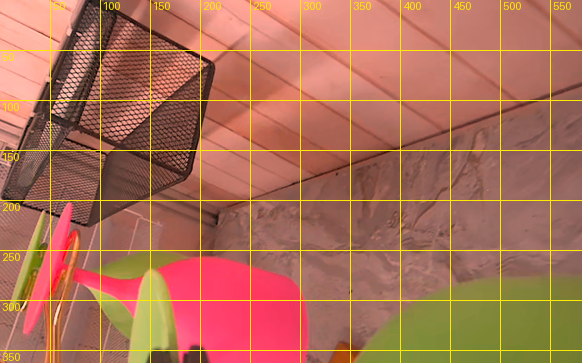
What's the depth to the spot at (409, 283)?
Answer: about 19.3 inches
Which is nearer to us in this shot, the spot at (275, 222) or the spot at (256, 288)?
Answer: the spot at (256, 288)
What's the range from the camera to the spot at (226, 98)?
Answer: about 21.2 inches
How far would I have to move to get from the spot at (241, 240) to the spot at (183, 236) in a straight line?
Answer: about 5.7 inches
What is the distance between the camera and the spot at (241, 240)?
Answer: about 29.8 inches
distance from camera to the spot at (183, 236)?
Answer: about 32.8 inches
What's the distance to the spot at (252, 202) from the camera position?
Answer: about 30.2 inches
